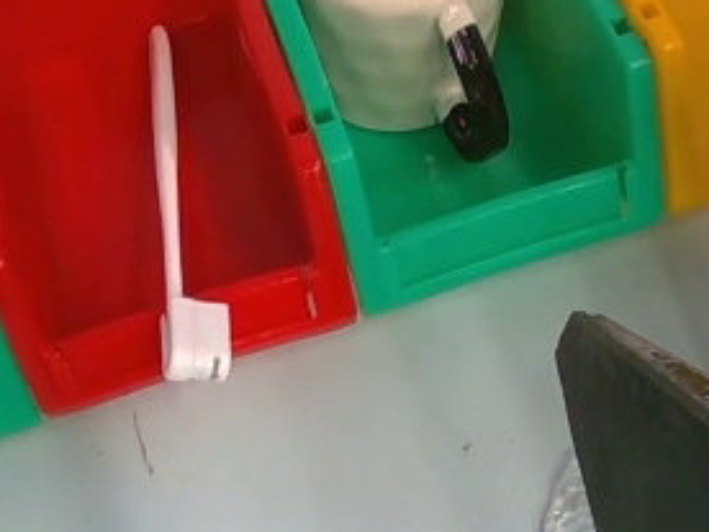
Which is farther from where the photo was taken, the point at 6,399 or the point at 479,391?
the point at 479,391

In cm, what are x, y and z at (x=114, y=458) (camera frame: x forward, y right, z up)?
(39.0, -9.4, -7.4)

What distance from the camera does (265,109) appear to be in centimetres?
36.9

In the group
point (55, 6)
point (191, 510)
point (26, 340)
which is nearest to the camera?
point (26, 340)

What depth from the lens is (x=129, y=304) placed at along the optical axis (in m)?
0.411

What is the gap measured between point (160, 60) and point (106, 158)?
49 millimetres

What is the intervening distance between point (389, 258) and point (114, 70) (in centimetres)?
17.2

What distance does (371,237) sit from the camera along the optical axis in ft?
1.189

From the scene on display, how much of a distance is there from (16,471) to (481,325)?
192 millimetres

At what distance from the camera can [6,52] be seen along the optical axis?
0.428m

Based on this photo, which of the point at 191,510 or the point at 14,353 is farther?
the point at 191,510

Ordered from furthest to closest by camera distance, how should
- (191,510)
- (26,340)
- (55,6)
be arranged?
1. (55,6)
2. (191,510)
3. (26,340)

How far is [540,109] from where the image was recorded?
1.431 ft

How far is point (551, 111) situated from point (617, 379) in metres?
0.324

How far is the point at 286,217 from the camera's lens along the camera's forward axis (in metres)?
0.420

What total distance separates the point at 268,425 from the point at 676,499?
29.8 centimetres

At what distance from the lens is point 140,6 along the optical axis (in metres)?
0.435

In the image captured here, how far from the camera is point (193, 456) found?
0.390m

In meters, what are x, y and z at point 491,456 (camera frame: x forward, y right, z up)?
(0.389, 0.051, -0.071)

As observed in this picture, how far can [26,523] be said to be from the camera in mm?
382

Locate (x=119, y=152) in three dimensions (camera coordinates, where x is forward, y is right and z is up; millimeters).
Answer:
(437, -104, 50)

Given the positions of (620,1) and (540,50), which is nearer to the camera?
(620,1)

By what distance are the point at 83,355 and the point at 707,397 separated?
0.949ft
